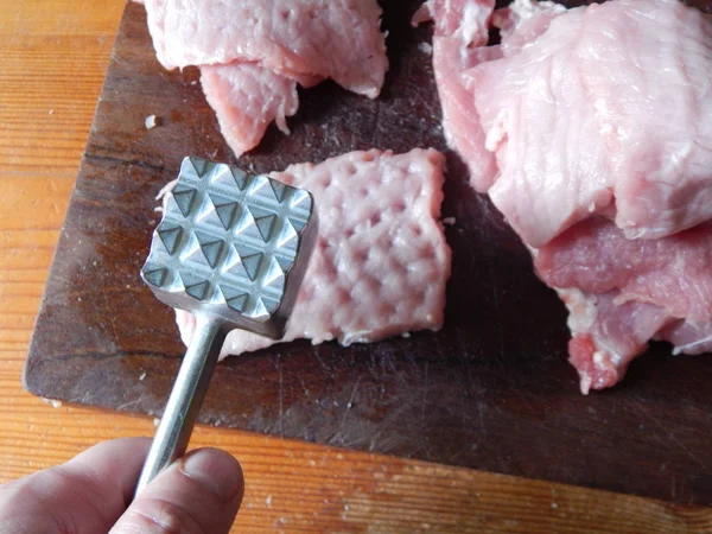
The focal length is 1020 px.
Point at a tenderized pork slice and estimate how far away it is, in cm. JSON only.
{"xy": [364, 250], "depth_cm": 41.8}
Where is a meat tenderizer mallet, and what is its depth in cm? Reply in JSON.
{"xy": [222, 275], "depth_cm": 32.9}
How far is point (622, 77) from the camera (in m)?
0.38
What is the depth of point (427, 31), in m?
0.47
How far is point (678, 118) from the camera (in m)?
0.37
